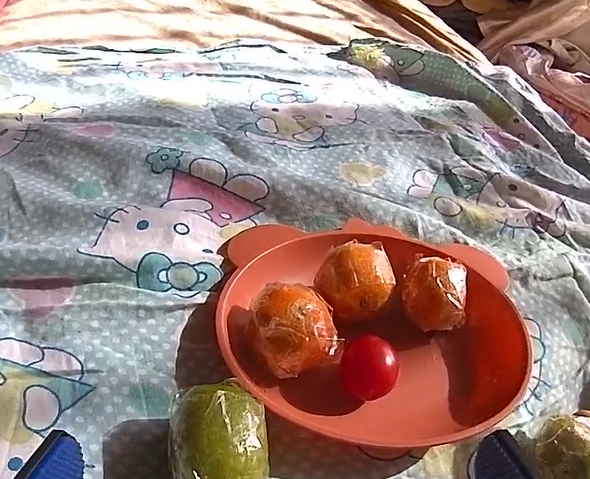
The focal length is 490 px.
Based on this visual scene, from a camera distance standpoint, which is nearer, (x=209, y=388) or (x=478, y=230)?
(x=209, y=388)

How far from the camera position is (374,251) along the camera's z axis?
247 millimetres

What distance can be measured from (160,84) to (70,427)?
314 millimetres

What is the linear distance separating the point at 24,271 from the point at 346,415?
17.4 centimetres

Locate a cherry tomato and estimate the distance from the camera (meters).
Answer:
(369, 368), 0.209 meters

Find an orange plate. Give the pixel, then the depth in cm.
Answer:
(484,410), 20.5 cm

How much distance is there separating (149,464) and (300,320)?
0.294 feet

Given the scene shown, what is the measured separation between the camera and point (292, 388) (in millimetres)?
218

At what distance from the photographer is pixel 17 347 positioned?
20.1 centimetres

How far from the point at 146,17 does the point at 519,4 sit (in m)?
1.41

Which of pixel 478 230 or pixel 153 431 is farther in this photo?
pixel 478 230

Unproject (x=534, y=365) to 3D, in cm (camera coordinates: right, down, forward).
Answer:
(13.5, 6.7, 24.4)

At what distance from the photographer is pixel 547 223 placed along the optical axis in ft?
1.06

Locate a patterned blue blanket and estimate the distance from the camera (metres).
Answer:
(0,212), 0.253 metres

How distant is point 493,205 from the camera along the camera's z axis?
349 millimetres

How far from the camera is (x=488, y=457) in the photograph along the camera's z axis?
0.331ft

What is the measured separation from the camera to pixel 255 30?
569mm

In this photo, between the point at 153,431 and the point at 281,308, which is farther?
the point at 281,308

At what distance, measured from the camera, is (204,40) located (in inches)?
20.09

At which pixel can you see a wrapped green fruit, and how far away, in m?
(218,463), 0.152 m

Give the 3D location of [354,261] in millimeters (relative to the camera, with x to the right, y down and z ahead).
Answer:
(29, 10, 239)
